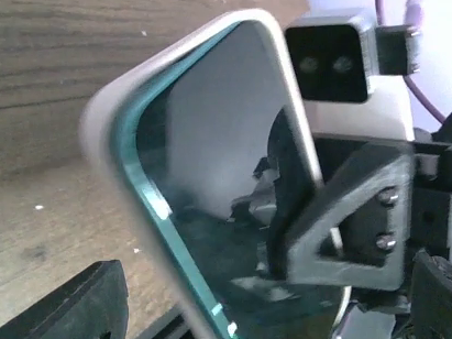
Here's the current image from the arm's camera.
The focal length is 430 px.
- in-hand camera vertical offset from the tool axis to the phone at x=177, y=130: Up: 2.2 centimeters
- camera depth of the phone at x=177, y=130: 11.6 centimeters
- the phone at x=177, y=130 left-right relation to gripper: Left
